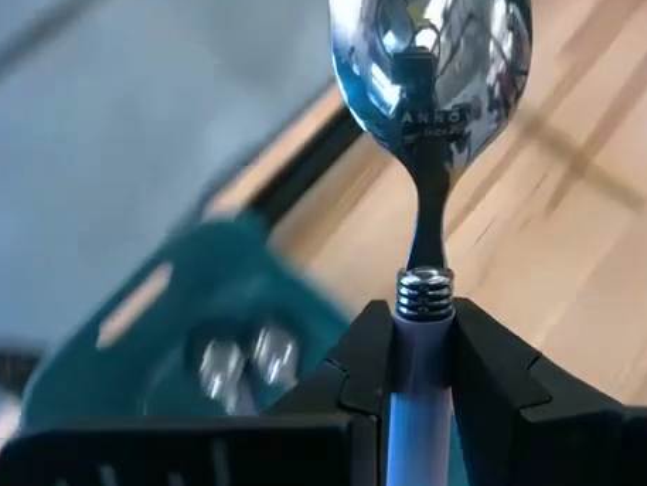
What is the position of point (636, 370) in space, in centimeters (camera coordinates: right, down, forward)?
(19.6, 8.0, 26.5)

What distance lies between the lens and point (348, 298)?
11.80 inches

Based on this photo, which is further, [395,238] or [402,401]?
[395,238]

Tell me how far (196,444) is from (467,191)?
0.305 metres

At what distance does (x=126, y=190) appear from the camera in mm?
1364

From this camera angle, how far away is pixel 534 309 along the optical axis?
0.931ft

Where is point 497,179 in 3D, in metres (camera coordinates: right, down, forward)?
(0.124, -0.045, 0.314)

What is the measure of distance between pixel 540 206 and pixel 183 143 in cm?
125.2

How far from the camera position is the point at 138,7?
5.162 ft

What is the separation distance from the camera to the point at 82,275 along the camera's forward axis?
1.294m

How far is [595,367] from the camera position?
0.880ft

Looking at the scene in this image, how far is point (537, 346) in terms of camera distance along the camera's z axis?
10.90 inches

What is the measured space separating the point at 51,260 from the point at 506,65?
4.756 ft

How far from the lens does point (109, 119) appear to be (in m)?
1.443

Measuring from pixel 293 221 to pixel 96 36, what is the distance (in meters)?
1.558

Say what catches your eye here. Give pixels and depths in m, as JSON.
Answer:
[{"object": "purple-handled spoon", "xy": [431, 70], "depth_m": 0.082}]

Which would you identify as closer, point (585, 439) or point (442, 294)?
point (585, 439)

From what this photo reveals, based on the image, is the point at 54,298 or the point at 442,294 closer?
the point at 442,294
